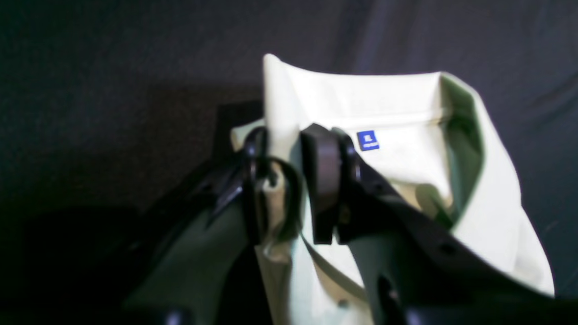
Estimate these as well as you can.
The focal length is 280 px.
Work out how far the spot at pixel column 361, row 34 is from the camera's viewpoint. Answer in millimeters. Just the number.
193

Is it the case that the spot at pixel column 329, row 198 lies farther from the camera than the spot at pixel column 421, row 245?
Yep.

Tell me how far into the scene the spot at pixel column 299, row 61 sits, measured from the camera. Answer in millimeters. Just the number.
175

